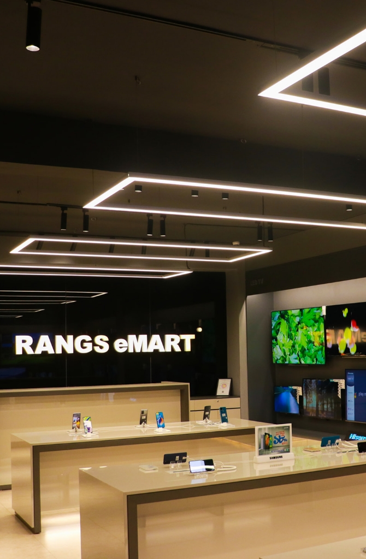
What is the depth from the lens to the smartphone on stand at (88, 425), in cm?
625.0
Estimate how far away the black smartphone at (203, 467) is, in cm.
420.3
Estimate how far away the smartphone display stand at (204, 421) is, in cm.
698.2
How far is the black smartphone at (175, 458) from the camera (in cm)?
445.7
